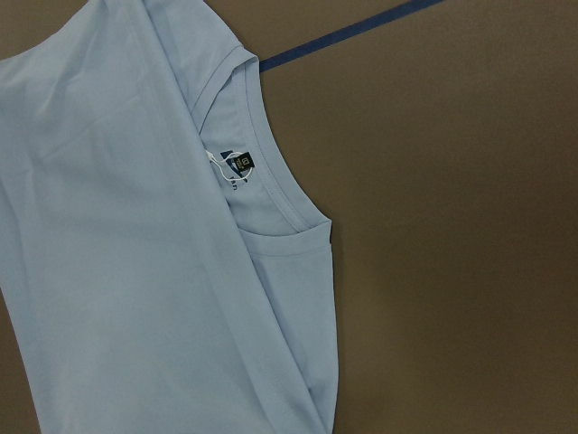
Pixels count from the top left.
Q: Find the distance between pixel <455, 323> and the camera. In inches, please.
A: 11.3
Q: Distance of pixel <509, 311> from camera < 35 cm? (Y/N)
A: Y
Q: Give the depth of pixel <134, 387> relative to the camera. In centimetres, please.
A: 38.3
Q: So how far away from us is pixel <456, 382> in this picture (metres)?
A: 0.283
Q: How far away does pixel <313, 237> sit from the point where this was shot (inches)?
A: 13.0
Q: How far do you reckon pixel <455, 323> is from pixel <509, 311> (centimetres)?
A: 3.5
